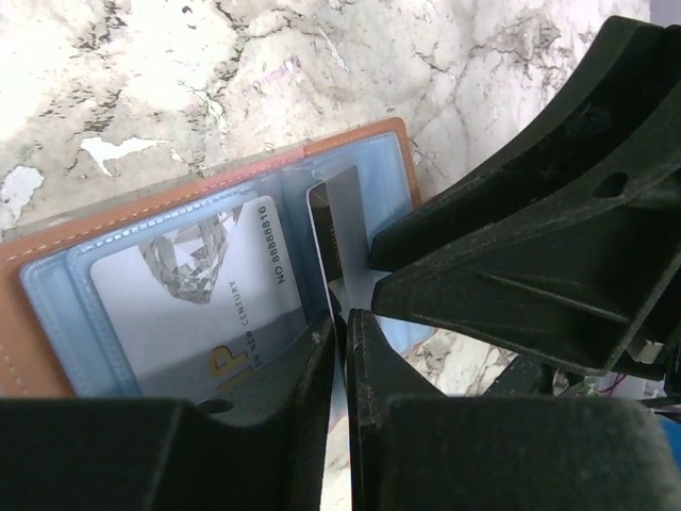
Need the camera-distance difference: the spot at pixel (446, 388) minus the spot at pixel (122, 150). Use millimeters.
Answer:
approx. 128 mm
the depth at the spot at pixel (296, 427) in millimeters?
Answer:
approx. 65 mm
What depth would a depth sensor at the camera report for the spot at pixel (614, 266) in millimeters?
Answer:
approx. 139 mm
Give me the range from the camera to the spot at pixel (241, 125). Use millimeters.
Answer:
approx. 143 mm
